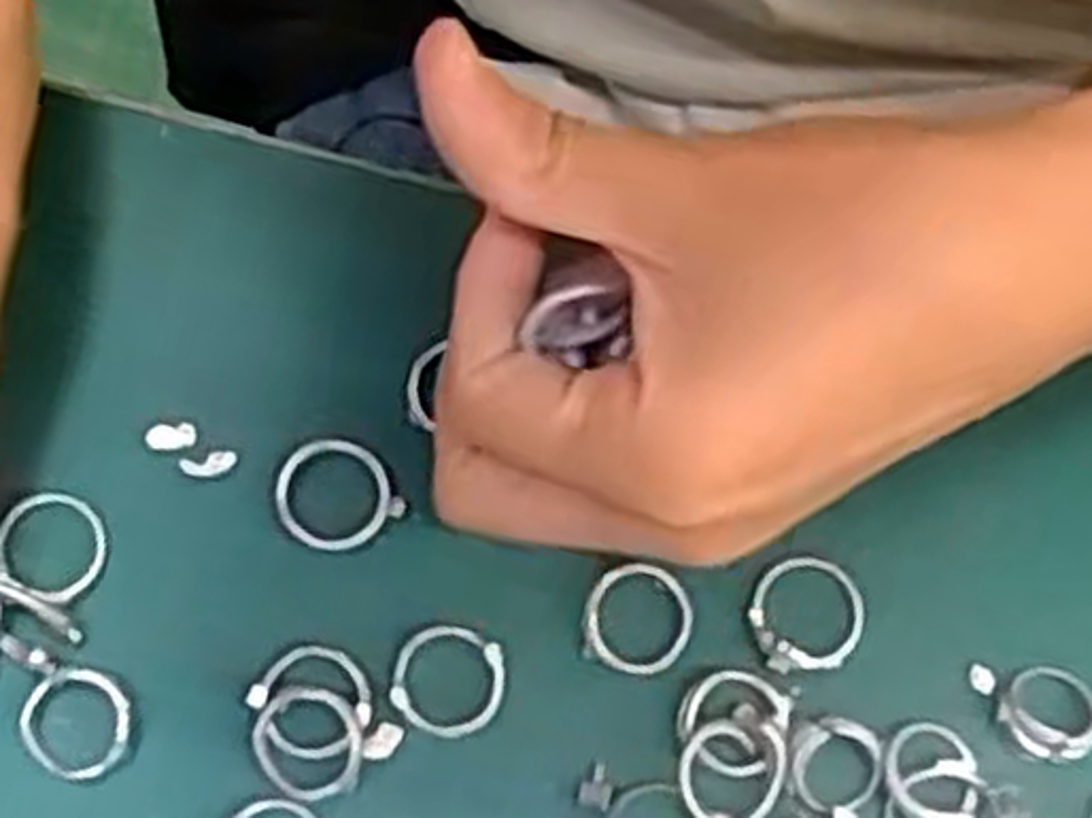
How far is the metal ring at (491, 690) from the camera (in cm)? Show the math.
Opposite edges: (390, 681), (507, 681)
Physical size ≈ 2.2 cm
Size in pixels = 507 − 390 = 117 px
Focal length ≈ 1550 px
Depth = focal length × physical size ÷ size in pixels = 1550 × 2.2 ÷ 117 = 29.1 cm
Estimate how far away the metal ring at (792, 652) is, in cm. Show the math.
Opposite edges: (745, 614), (865, 614)
Physical size ≈ 2.3 cm
Size in pixels = 865 − 745 = 120 px
Depth = focal length × physical size ÷ size in pixels = 1550 × 2.3 ÷ 120 = 29.7 cm
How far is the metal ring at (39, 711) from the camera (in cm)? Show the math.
Opposite edges: (17, 724), (133, 724)
Physical size ≈ 2.1 cm
Size in pixels = 133 − 17 = 116 px
Depth = focal length × physical size ÷ size in pixels = 1550 × 2.1 ÷ 116 = 28.1 cm
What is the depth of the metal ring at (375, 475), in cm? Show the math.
Opposite edges: (272, 501), (405, 502)
Physical size ≈ 2.6 cm
Size in pixels = √((405 − 272)² + (502 − 501)²) = 133 px
Depth = focal length × physical size ÷ size in pixels = 1550 × 2.6 ÷ 133 = 30.3 cm
